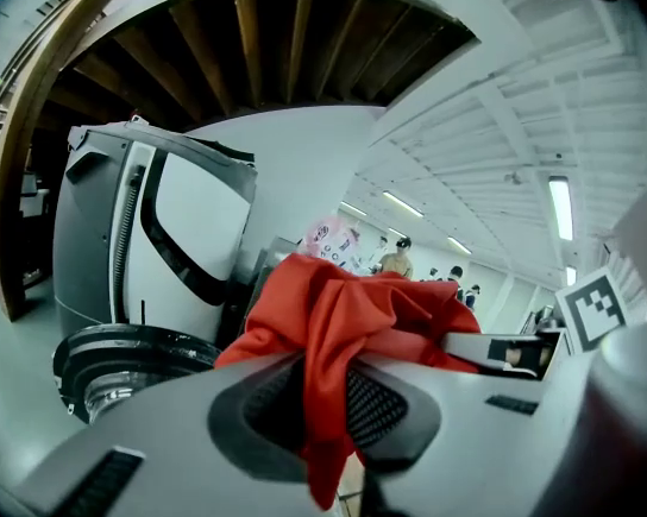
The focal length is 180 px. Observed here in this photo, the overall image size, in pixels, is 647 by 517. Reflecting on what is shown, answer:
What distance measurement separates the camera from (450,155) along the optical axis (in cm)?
194.2

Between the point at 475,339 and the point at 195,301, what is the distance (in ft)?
2.079

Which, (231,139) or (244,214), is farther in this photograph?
(231,139)

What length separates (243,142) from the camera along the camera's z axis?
1.395 meters

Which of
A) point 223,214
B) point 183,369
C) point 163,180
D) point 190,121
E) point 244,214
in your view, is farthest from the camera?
point 190,121

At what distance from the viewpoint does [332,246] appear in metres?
0.594

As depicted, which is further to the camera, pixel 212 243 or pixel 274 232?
pixel 274 232

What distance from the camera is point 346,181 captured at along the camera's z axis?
1.854 metres

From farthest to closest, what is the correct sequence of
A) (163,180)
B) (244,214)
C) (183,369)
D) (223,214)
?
1. (244,214)
2. (223,214)
3. (163,180)
4. (183,369)

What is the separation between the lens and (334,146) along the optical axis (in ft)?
5.488

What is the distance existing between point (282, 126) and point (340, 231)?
1480mm

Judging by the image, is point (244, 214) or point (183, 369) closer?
point (183, 369)

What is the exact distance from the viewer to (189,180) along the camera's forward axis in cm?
37.4

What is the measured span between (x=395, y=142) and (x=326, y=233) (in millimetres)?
2512

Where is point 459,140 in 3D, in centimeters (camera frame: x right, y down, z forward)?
(159.0, -136.8, 160.1)

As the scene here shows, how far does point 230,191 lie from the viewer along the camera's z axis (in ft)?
1.496

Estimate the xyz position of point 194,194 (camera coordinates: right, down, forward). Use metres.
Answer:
(-0.336, -0.171, 0.393)

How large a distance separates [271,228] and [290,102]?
123.8cm

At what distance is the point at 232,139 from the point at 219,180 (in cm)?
139.4

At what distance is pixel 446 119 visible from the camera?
1.413m

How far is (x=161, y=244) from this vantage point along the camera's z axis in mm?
376

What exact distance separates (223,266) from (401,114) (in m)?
2.038

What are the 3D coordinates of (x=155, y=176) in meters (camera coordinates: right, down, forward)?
(-0.417, -0.209, 0.322)
